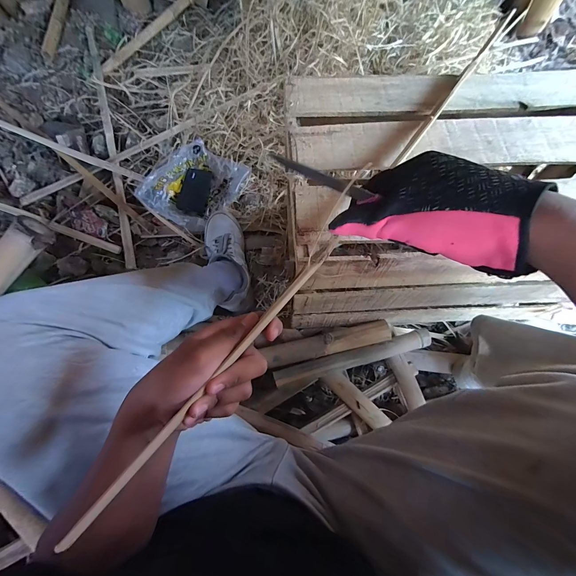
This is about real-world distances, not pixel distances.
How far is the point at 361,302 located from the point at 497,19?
109.9cm

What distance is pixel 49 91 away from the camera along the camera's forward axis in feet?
3.137

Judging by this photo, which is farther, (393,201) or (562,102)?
(562,102)

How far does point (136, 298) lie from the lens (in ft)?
1.460

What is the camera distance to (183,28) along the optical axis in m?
1.021

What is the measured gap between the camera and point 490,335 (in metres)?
0.477

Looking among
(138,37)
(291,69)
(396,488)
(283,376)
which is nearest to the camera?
(396,488)

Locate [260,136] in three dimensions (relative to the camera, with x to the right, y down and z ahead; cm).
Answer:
(-8.5, -46.4, 85.2)

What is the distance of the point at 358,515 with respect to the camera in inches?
12.76

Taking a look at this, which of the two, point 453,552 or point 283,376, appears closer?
point 453,552

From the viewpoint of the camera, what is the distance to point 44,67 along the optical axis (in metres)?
0.960

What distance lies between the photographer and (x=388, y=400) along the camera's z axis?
2.264 feet

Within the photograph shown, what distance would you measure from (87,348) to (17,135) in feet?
3.342

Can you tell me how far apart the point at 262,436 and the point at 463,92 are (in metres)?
0.665

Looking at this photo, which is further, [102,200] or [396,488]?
[102,200]

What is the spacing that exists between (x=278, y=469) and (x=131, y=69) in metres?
1.296

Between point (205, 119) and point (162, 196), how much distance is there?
11.67 inches

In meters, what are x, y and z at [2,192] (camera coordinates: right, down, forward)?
(-0.903, -0.302, 0.882)

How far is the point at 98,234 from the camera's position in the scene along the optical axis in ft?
2.665

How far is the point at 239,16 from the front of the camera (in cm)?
86.2

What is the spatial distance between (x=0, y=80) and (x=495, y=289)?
156.9 cm

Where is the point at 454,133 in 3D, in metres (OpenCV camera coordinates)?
(0.253, -0.235, 0.425)

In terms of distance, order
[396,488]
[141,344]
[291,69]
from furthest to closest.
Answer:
[291,69], [141,344], [396,488]
